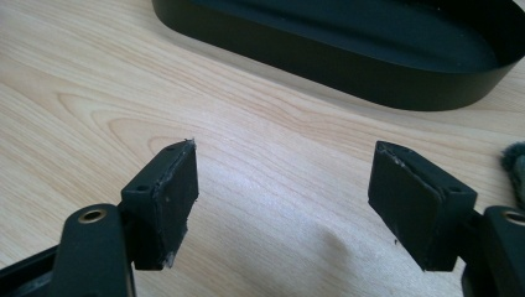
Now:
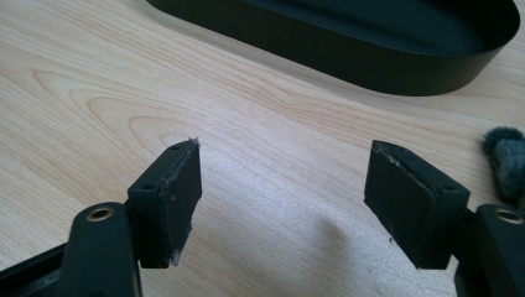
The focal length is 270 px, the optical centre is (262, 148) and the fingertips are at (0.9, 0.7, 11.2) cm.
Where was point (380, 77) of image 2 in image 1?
[394, 93]
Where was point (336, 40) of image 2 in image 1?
[349, 58]
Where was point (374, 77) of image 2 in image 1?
[388, 93]
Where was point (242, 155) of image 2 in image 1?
[259, 174]
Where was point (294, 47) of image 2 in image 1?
[307, 65]
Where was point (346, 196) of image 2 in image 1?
[363, 214]
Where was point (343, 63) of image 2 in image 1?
[356, 80]
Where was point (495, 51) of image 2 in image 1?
[511, 65]
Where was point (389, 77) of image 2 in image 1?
[403, 93]
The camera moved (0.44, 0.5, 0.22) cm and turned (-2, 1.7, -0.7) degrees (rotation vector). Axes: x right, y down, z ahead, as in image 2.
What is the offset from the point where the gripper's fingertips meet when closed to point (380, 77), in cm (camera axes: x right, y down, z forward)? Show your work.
In image 1: (394, 93)
Lens distortion: small
Without the rotation = (394, 93) rotated by (2, -1.7, 0.7) degrees = (386, 86)
Disparity in y = 86 − 77 = 9 px, too small to triangulate
Depth ≈ 15.9 cm
Right of the camera = (x − centre x) × depth / focal length = (380 − 262) × 15.9 / 270 = 6.9 cm
Down from the camera = (y − centre y) × depth / focal length = (77 − 148) × 15.9 / 270 = -4.2 cm
From the fingertips = (right, down, depth) − fingertips = (6.9, -4.2, 15.9) − (0.9, 0.7, 11.2) = (6.0, -4.9, 4.7) cm
Is that point where the fingertips would close? no
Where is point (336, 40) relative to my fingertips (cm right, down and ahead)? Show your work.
In image 1: (349, 58)
Lens distortion: small
Without the rotation = (349, 58) rotated by (2, -1.7, 0.7) degrees = (342, 49)
Disparity in y = 49 − 40 = 9 px, too small to triangulate
Depth ≈ 15.4 cm
Right of the camera = (x − centre x) × depth / focal length = (336 − 262) × 15.4 / 270 = 4.2 cm
Down from the camera = (y − centre y) × depth / focal length = (40 − 148) × 15.4 / 270 = -6.2 cm
From the fingertips = (right, down, depth) − fingertips = (4.2, -6.2, 15.4) − (0.9, 0.7, 11.2) = (3.3, -6.9, 4.2) cm
Is that point where the fingertips would close? no
